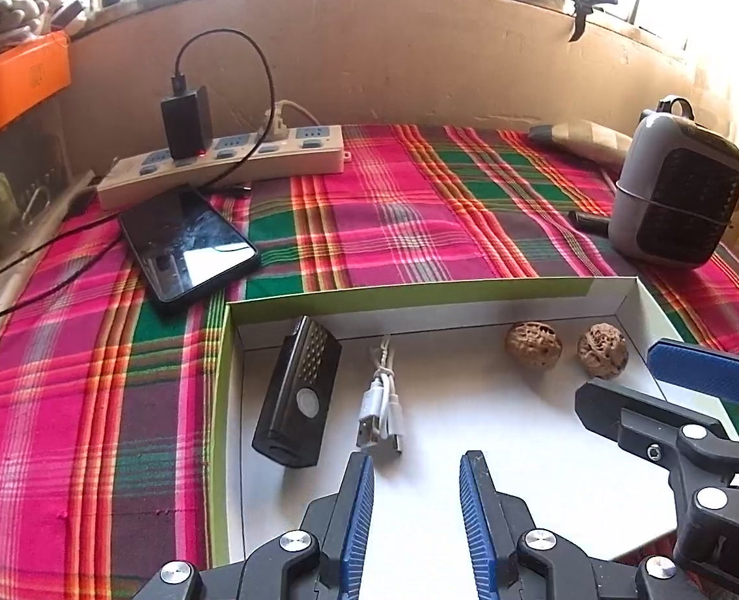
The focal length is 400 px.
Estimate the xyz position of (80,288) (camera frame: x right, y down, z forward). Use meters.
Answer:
(-0.226, -0.019, 0.254)

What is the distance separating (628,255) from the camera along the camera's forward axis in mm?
286

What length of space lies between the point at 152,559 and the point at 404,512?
0.378 feet

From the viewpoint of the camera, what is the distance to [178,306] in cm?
23.2

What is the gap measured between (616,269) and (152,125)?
547 mm

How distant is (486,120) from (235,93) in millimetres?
343

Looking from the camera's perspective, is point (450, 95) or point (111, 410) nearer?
point (111, 410)

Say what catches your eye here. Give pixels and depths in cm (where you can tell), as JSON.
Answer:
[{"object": "phone", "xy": [188, 245], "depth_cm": 26.9}, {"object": "power strip", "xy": [301, 160], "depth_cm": 35.4}, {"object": "grey heater", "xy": [676, 200], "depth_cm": 23.9}, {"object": "bundled white USB cable", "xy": [380, 405]}, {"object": "black remote", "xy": [299, 395], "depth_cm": 16.2}]

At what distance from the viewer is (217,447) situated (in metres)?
0.137

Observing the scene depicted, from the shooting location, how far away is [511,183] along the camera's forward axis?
37.6cm

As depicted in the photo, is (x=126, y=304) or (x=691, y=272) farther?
(x=691, y=272)

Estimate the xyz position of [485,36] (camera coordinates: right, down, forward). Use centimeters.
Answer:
(13.9, -36.0, 43.8)

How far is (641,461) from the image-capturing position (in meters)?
0.159

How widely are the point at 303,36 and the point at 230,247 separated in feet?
1.076

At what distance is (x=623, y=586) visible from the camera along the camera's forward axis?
52 mm

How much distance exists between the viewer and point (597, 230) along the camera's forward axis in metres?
0.315

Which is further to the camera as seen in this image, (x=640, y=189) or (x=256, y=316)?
(x=640, y=189)

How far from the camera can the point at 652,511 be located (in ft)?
0.456
